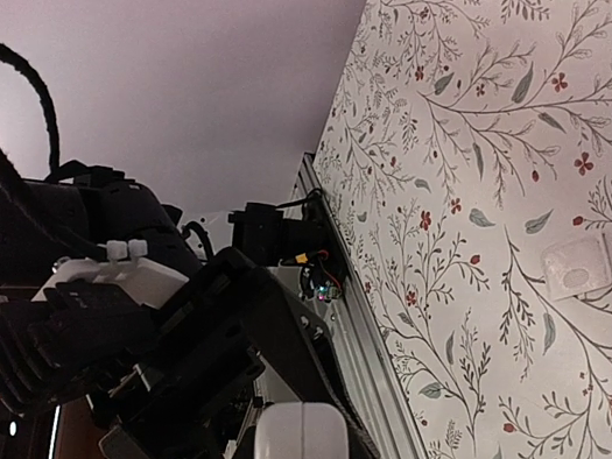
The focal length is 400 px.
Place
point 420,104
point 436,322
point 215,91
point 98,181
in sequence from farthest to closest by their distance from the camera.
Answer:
point 215,91
point 420,104
point 436,322
point 98,181

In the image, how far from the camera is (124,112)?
0.637 meters

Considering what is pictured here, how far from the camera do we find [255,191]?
803 mm

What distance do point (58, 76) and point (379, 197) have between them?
568 millimetres

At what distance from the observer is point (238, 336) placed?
6.17 inches

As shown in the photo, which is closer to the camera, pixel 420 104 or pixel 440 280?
pixel 440 280

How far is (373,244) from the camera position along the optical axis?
465 mm

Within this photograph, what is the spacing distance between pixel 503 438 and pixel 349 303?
293mm

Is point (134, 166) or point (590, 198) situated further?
point (134, 166)

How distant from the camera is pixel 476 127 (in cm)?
31.0

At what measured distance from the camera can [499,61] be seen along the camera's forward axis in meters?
0.282

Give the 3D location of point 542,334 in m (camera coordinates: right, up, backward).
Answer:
(0.155, -0.068, -0.223)

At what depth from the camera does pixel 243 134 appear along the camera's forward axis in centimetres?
71.5

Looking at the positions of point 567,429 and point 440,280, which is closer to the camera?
point 567,429

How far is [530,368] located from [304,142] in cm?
59.7

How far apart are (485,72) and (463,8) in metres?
0.086

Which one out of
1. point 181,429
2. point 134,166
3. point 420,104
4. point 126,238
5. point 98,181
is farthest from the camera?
point 134,166

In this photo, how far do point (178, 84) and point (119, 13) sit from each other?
0.164 meters

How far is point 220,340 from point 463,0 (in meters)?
0.370

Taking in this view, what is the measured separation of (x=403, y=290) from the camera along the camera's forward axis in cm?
39.2

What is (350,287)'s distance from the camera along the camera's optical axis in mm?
510

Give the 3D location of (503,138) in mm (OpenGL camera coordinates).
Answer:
(153, 71, -279)

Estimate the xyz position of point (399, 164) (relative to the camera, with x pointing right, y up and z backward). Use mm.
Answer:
(102, 71, -426)
